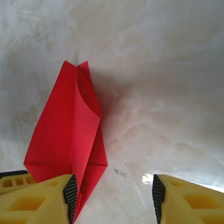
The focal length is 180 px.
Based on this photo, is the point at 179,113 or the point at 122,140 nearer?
the point at 179,113

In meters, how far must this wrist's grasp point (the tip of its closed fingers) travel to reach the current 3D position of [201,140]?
0.062

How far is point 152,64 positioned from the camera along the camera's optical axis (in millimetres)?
131

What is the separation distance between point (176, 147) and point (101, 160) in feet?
0.253

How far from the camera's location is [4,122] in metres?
0.341

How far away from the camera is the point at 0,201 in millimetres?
64

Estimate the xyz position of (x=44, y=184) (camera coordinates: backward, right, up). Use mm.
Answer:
(-78, -29, -31)

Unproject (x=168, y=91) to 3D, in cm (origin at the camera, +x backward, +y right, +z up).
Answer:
(-12.6, 3.9, 1.4)

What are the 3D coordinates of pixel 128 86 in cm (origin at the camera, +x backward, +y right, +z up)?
(-14.7, 1.3, 2.0)

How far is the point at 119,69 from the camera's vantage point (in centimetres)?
15.1

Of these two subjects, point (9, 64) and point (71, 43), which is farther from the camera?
point (9, 64)

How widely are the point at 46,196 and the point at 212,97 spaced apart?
0.334 feet

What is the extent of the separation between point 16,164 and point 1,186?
158mm

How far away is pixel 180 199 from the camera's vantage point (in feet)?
0.211

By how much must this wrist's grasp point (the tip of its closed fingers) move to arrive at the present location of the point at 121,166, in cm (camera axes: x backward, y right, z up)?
(-7.1, 0.7, -1.2)

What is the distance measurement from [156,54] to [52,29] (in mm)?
133

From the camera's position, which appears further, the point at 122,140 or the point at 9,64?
the point at 9,64

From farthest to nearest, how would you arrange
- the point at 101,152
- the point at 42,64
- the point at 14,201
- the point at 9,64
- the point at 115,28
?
1. the point at 9,64
2. the point at 42,64
3. the point at 101,152
4. the point at 115,28
5. the point at 14,201

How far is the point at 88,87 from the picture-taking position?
168 millimetres

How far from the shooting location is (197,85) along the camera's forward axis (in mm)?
113

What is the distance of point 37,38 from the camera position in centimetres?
22.6

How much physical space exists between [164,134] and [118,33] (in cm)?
8.6

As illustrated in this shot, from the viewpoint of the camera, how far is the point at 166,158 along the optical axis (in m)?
0.134

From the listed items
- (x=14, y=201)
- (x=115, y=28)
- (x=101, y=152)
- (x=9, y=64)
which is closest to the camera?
(x=14, y=201)

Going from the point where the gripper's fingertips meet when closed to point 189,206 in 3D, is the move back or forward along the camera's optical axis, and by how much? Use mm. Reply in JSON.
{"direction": "back", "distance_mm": 33}

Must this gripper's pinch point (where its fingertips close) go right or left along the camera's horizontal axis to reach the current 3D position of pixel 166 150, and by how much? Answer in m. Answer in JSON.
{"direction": "right", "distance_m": 0.038}

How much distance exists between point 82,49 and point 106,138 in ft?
0.287
